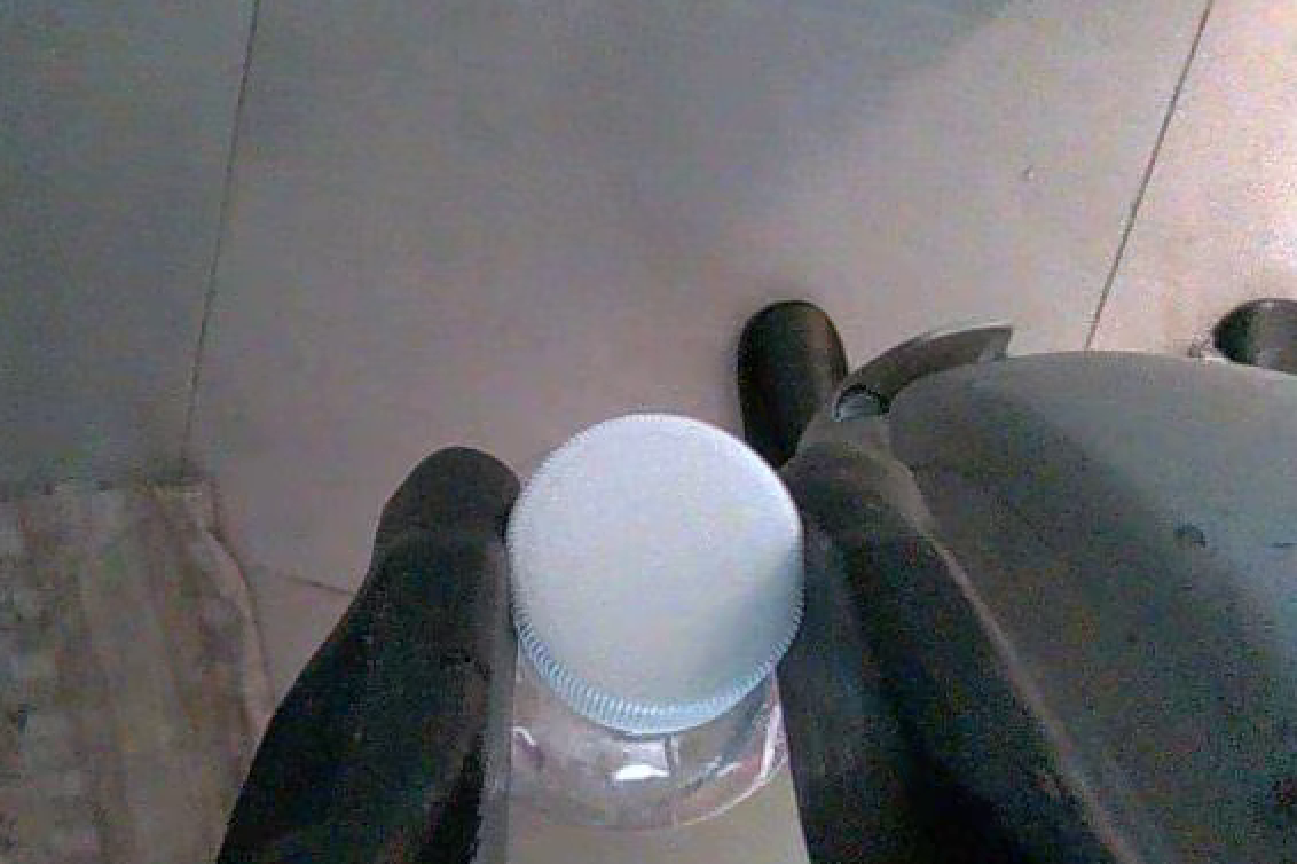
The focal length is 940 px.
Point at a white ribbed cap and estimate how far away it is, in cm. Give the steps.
Position in the image: (651, 532)
Endpoints: (656, 415), (656, 732)
Apparent size = 732 - 415 = 317 px
Real size: about 2.9 cm
Distance = focal length * real size / apparent size = 940 * 2.9 / 317 = 8.6 cm
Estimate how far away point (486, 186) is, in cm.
60.3
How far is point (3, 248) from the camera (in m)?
0.633
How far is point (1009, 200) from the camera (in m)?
0.579
